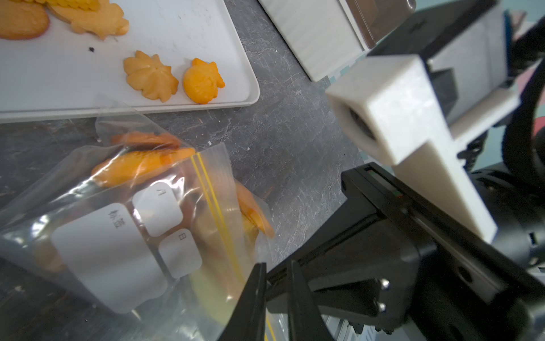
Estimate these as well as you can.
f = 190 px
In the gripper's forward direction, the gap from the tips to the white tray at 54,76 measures 7.7 centimetres.
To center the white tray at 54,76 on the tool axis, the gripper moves 14.9 centimetres to the left and 8.0 centimetres up.
